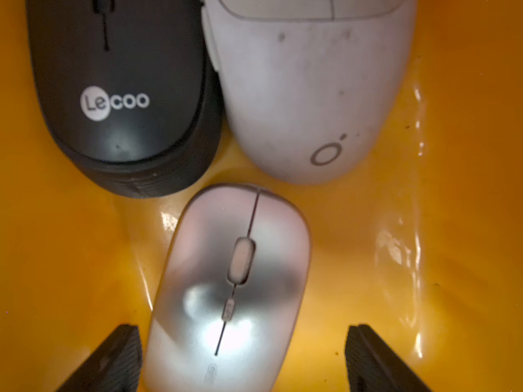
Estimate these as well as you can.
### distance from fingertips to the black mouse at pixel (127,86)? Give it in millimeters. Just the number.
88

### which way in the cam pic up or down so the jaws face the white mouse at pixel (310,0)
up

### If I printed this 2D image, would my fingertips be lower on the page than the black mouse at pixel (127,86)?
yes

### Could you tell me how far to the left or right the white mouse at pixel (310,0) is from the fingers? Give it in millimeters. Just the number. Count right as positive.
15

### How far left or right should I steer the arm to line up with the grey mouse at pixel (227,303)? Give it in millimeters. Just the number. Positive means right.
-10

